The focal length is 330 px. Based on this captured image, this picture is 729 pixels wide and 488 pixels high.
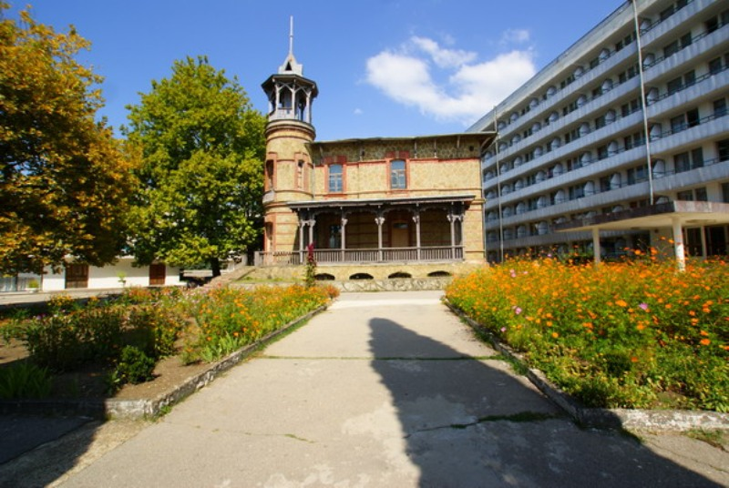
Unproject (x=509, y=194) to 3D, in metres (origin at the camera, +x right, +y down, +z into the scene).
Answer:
(18.96, -6.48, 43.47)

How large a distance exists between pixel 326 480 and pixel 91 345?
17.3 feet

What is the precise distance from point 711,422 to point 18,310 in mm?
16290

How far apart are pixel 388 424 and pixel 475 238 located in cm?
2010

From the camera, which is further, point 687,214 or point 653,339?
point 687,214

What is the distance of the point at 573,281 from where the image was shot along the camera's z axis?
591 cm

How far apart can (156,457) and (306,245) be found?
20.2m

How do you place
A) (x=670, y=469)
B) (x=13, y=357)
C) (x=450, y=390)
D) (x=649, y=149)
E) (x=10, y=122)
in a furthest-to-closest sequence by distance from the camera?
(x=649, y=149)
(x=10, y=122)
(x=13, y=357)
(x=450, y=390)
(x=670, y=469)

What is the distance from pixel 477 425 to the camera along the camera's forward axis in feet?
11.2

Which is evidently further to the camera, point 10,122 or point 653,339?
point 10,122

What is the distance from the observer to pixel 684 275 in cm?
522

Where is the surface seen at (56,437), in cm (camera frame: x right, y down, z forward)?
(-315, 198, 340)

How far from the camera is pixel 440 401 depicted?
401cm

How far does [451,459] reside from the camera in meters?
2.83

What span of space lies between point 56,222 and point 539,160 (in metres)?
41.6

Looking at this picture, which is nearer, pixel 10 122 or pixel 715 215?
pixel 10 122

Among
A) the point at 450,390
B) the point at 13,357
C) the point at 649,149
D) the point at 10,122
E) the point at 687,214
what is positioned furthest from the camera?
the point at 649,149

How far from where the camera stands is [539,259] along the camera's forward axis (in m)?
9.42

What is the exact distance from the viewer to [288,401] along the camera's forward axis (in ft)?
13.5

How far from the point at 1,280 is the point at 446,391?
43.0 metres

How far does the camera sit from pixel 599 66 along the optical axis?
3036 centimetres

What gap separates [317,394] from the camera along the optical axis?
430cm

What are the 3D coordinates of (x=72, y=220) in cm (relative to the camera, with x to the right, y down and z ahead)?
(-915, -73, 1044)
